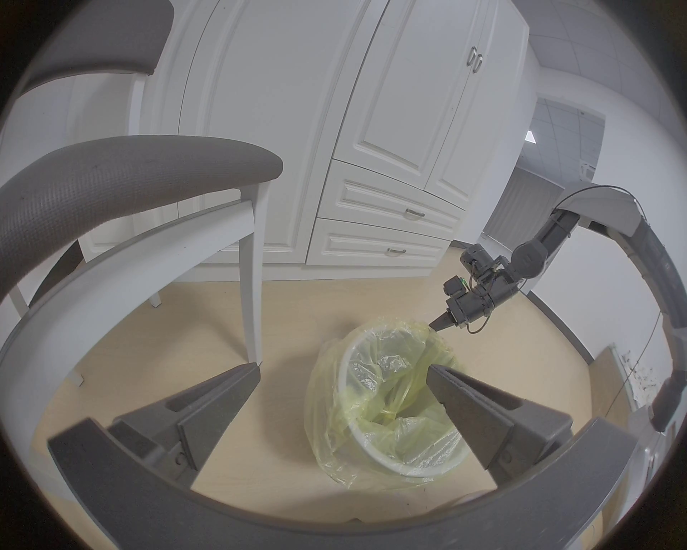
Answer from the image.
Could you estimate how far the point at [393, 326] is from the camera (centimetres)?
30.7 centimetres from the camera.
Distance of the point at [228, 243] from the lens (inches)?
Maybe 6.6 inches.
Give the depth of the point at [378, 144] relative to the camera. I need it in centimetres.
Somewhere near 48.5 centimetres.
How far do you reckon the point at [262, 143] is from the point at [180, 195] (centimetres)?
My estimate is 42.5 centimetres.
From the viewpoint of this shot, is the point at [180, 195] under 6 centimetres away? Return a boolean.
false
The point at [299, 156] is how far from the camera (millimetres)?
Depth: 429 millimetres.
